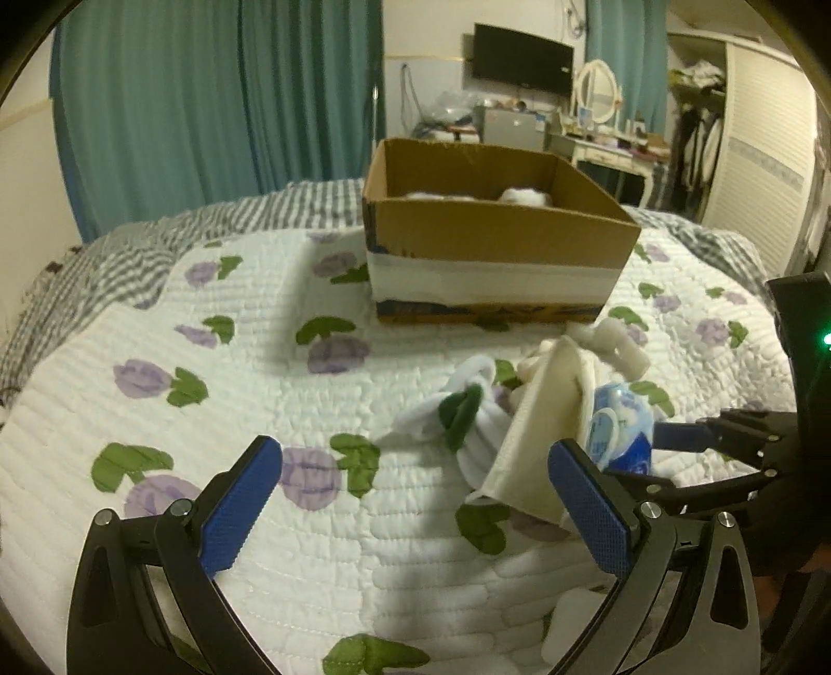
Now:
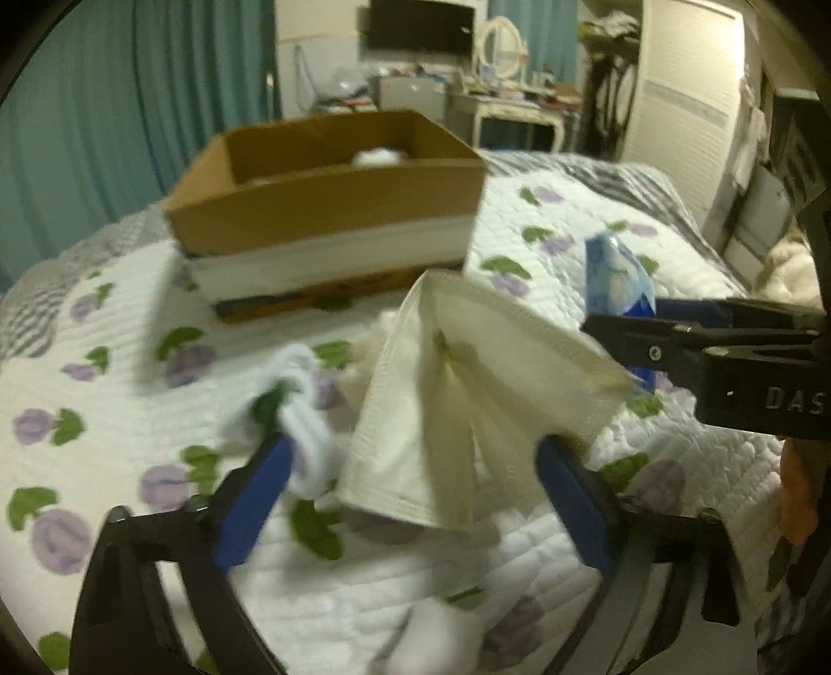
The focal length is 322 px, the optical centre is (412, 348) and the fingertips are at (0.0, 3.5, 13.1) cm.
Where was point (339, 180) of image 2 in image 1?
[522, 214]
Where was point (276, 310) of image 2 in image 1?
[439, 320]
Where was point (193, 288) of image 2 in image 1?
[338, 282]
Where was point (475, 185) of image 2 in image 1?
[629, 243]
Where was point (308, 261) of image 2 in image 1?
[486, 282]
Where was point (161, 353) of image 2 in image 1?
[303, 337]
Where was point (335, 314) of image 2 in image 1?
[494, 334]
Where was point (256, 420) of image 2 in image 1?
[440, 419]
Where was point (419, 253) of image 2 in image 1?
[573, 294]
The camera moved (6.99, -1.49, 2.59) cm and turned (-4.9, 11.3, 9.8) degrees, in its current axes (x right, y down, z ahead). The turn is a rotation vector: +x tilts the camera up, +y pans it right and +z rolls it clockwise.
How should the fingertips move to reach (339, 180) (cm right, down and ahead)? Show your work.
Same point in image 1: (522, 214)
Lens distortion: too large to triangulate
Depth ≈ 16.8 cm
Right of the camera ≈ -4.3 cm
Down from the camera ≈ -10.0 cm
Offset = (right, down, depth) − fingertips = (-4.3, -10.0, 16.8) − (0.0, 3.5, 13.1) = (-4.3, -13.5, 3.7) cm
Would the fingertips close on that exact spot? no
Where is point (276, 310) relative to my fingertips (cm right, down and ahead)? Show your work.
Same point in image 1: (439, 320)
Lens distortion: too large to triangulate
Depth ≈ 23.4 cm
Right of the camera ≈ -10.6 cm
Down from the camera ≈ -3.0 cm
Offset = (right, down, depth) − fingertips = (-10.6, -3.0, 23.4) − (0.0, 3.5, 13.1) = (-10.6, -6.5, 10.3) cm
Would the fingertips close on that exact spot? no
